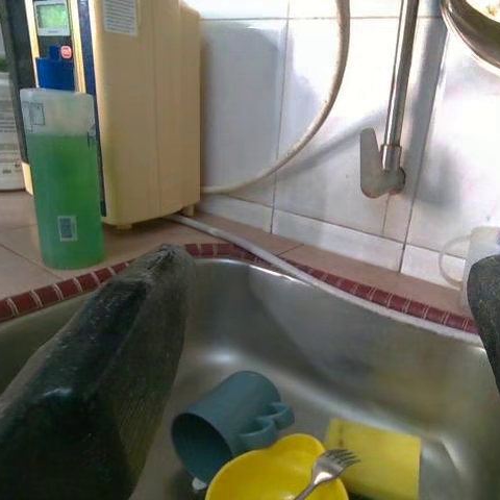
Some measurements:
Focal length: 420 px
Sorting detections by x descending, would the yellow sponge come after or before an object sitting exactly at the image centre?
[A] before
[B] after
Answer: A
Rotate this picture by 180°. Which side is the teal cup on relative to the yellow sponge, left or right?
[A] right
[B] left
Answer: A
